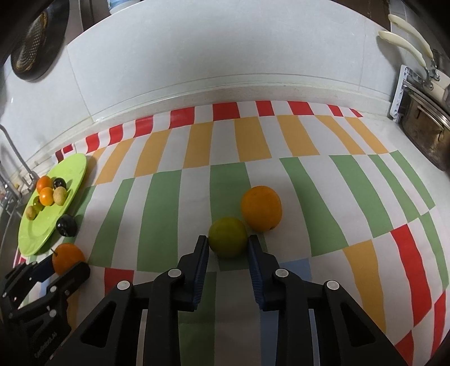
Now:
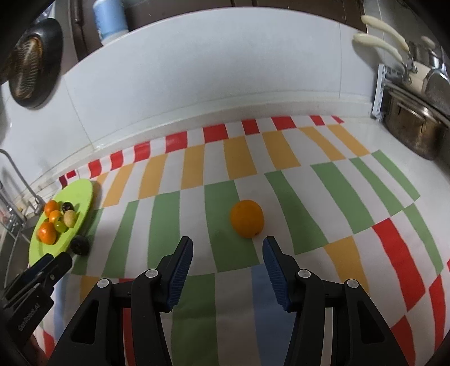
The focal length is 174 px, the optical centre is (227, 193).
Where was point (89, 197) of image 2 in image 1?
[81, 173]
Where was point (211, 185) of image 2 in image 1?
[219, 166]
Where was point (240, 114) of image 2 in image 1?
[254, 93]
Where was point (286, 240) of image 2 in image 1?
[303, 238]
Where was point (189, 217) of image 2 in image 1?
[190, 201]
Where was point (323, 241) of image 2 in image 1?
[342, 244]
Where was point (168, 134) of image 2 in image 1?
[174, 109]
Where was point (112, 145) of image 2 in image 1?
[112, 118]
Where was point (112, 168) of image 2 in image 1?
[111, 143]
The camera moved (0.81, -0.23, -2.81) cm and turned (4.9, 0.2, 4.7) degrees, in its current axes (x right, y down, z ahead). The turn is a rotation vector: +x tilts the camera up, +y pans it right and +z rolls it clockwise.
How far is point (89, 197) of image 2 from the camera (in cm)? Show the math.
Same point in image 1: (81, 173)
Lens distortion: too large to triangulate
Estimated depth ≈ 22.0 cm
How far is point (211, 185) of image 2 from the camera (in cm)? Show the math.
Same point in image 1: (219, 166)
Lens distortion: small
Without the rotation = (219, 166) rotated by (-4.9, -0.2, -4.7) degrees = (217, 182)
Shift in x = 217 − 211 = 6 px, too small to triangulate
Estimated depth ≈ 21.9 cm
